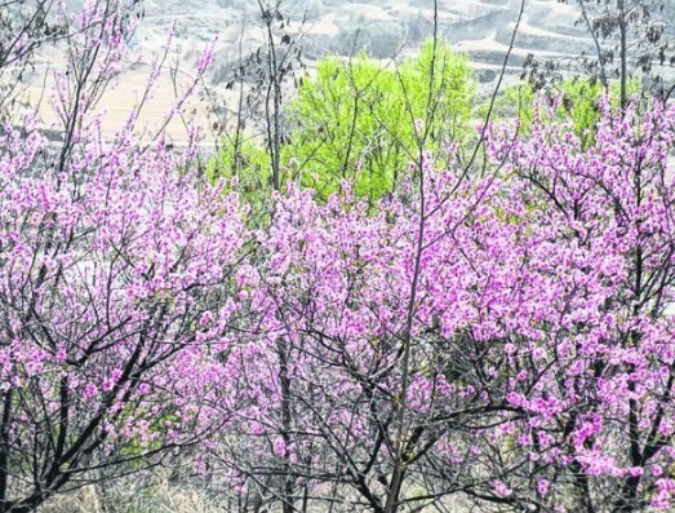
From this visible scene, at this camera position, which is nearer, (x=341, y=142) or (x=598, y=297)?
(x=598, y=297)

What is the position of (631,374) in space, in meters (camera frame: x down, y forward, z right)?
(0.75, 5.23, 1.89)

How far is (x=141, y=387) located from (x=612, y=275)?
341cm

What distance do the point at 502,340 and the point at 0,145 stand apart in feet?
14.9

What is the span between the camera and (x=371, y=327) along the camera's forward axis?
19.8ft

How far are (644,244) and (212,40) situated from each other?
3600 millimetres

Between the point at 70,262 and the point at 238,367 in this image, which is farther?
the point at 238,367

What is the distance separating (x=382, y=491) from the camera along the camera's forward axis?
303 inches

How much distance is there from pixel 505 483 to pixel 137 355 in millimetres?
2633

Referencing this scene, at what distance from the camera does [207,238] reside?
5386mm

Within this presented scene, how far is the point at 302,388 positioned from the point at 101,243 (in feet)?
9.08

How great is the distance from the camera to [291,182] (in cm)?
702

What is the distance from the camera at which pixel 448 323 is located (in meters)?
5.34

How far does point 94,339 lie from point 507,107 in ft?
67.1

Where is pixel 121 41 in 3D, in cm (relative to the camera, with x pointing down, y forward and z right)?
(-156, 573, -156)

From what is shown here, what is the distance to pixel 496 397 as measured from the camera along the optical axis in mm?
5615

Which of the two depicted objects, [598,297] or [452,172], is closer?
[598,297]

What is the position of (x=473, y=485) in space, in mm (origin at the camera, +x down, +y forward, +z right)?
(1398, 4970, 828)

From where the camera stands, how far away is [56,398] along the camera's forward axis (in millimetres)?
6140

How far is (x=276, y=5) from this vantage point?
7.33 metres

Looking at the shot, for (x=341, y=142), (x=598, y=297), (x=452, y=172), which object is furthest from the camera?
(x=341, y=142)

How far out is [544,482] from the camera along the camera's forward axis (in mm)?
5243

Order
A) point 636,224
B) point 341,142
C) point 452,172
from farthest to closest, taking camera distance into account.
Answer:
point 341,142 > point 452,172 > point 636,224
